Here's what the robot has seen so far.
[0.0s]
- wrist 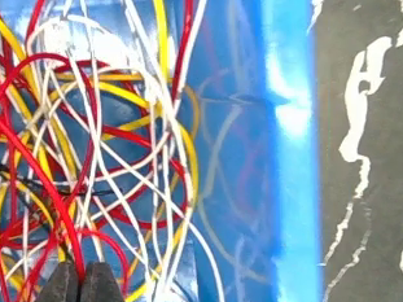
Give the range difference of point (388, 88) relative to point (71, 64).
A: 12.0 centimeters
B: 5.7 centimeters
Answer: B: 5.7 centimeters
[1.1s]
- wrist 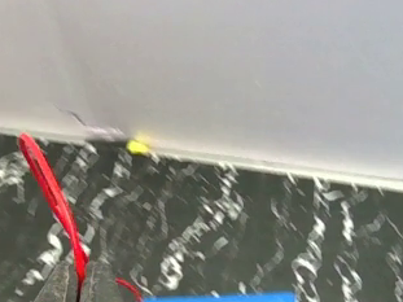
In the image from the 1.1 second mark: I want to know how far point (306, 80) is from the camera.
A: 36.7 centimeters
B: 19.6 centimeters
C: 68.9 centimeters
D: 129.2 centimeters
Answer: C: 68.9 centimeters
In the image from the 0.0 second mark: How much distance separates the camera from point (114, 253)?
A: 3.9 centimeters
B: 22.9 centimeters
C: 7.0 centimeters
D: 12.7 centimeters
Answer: B: 22.9 centimeters
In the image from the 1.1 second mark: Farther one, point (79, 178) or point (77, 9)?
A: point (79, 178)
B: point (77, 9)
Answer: A: point (79, 178)
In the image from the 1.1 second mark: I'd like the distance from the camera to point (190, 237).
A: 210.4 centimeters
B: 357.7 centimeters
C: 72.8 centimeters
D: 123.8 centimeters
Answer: C: 72.8 centimeters
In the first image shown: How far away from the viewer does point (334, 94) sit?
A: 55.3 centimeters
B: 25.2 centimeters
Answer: B: 25.2 centimeters
